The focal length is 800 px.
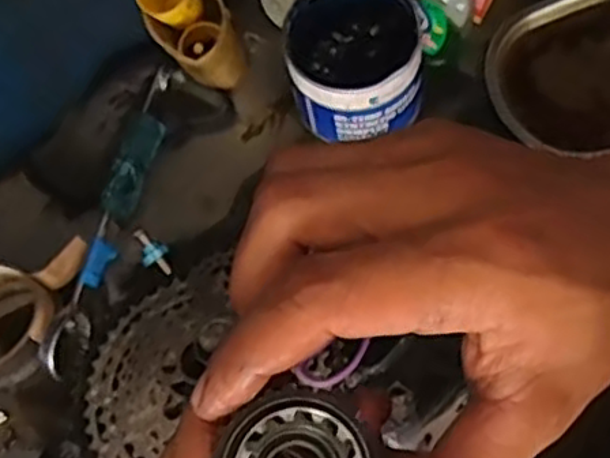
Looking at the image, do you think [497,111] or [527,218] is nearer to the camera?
[527,218]

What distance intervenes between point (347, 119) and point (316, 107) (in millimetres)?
27

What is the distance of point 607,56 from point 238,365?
54.9 centimetres

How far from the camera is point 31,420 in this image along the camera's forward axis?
603 mm

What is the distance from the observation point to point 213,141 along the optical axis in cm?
67.5

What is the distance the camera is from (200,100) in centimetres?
67.1

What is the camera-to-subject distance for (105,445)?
1.872 ft

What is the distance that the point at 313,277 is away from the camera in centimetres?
19.8

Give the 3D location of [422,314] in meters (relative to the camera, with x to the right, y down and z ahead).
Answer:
(0.030, 0.021, 0.199)

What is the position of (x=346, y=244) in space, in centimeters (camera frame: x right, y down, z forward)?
(1.1, 0.4, 21.2)

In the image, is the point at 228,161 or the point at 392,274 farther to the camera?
the point at 228,161

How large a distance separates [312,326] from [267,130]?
19.18 inches

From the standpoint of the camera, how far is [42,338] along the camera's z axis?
1.901 ft

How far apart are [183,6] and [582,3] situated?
329 mm

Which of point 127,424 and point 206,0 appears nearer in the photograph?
point 127,424

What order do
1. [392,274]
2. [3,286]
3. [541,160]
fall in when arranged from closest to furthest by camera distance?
1. [392,274]
2. [541,160]
3. [3,286]

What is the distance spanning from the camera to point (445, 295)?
197 mm

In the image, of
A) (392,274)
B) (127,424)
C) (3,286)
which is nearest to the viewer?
(392,274)

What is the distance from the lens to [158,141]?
65.6cm

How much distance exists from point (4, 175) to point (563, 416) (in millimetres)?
569

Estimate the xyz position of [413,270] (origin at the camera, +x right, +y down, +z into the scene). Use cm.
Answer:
(2.7, 1.0, 19.6)

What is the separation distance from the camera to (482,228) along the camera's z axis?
0.197 metres

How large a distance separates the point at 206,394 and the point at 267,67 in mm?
511
